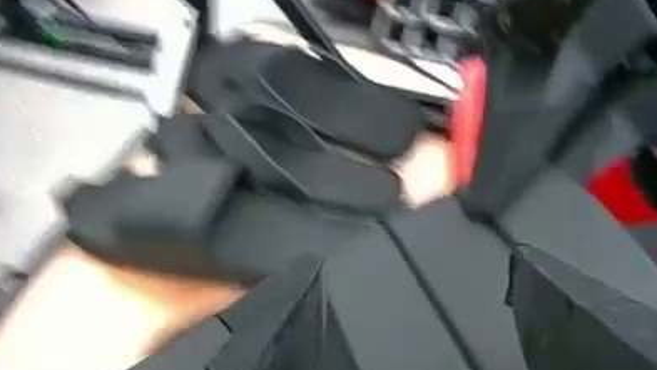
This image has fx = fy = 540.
Query: Say the depth of point 455,25.
Result: 217.7 centimetres.
Query: What's the camera depth reading for point 229,218?
Result: 48.8 centimetres.
Query: Going by depth from the camera, is point 565,106 the nearer one relative to point 107,327? Reply YES or NO.
Result: YES.
Query: Now determine: point 430,106 or point 30,159, which is farther from the camera?
Result: Point 30,159.
